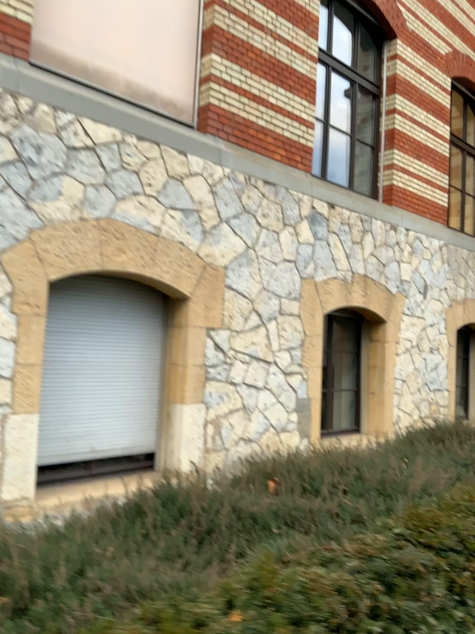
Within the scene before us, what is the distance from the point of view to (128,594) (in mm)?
2180

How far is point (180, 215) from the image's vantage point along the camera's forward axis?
4758 mm

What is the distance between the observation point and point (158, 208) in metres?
4.59

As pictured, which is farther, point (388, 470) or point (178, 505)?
point (388, 470)

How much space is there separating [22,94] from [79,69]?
2.49 feet

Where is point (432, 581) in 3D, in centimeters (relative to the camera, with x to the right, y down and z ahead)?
(55, 75, 147)

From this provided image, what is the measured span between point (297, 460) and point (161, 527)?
148 centimetres

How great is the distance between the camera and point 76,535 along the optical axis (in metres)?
2.56

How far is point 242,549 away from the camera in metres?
2.57

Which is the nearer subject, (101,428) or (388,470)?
(388,470)

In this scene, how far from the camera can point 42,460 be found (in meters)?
4.20

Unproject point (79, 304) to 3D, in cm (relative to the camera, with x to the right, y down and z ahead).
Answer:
(-132, -5, 445)

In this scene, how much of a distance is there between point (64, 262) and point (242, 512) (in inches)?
88.3

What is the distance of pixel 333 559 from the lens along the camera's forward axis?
1428 mm

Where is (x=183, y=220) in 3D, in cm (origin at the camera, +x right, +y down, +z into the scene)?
(-48, -81, 478)

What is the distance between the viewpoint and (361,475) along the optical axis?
362cm

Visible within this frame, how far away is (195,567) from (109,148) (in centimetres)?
319

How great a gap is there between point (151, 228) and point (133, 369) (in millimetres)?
1295

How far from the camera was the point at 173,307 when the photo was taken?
494 cm

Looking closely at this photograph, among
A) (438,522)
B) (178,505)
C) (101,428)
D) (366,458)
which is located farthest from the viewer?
(101,428)

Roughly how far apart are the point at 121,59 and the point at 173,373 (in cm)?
282

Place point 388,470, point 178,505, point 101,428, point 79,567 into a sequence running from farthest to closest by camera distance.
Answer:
1. point 101,428
2. point 388,470
3. point 178,505
4. point 79,567
